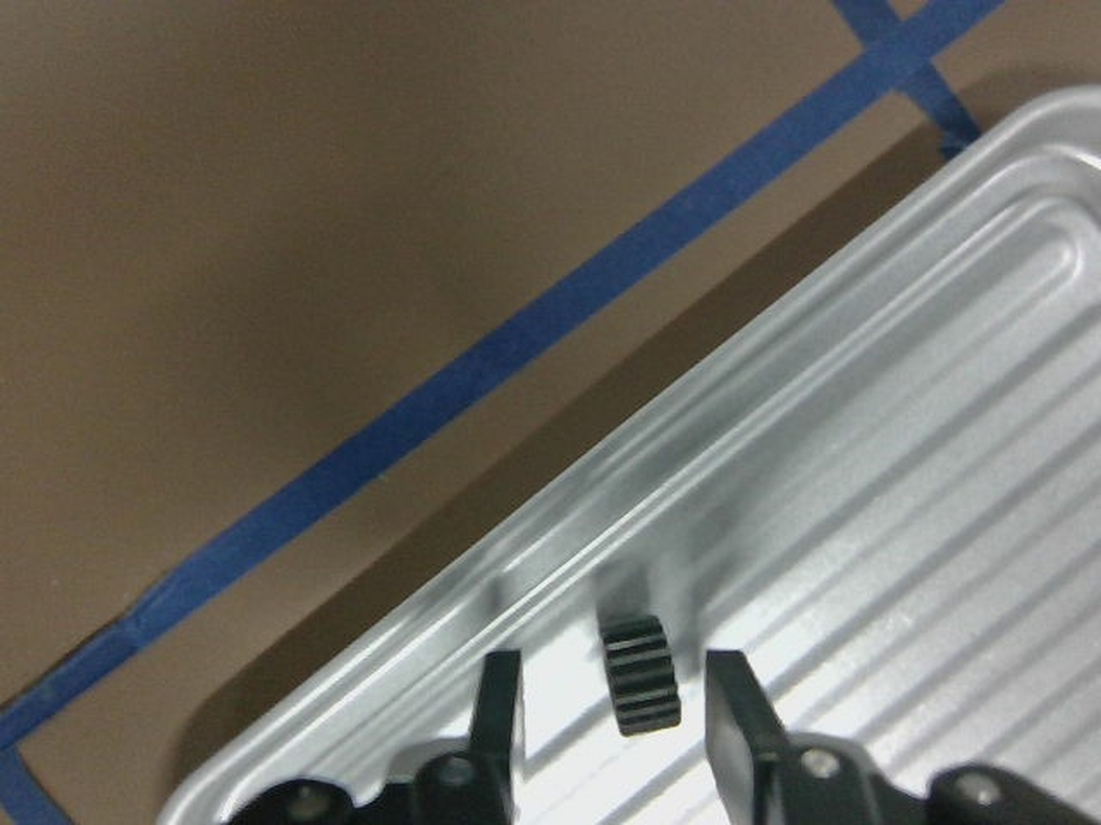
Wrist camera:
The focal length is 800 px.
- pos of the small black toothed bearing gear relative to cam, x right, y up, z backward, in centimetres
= [1.6, -4.5, -15.4]
